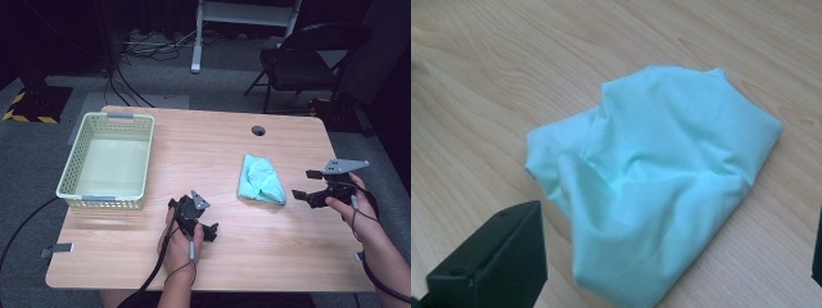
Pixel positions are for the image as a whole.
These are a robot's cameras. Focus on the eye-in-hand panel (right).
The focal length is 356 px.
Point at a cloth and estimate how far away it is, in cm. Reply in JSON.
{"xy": [653, 184], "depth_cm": 19.7}
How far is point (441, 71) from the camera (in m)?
0.29
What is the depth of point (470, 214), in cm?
21.5
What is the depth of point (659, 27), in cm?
32.9
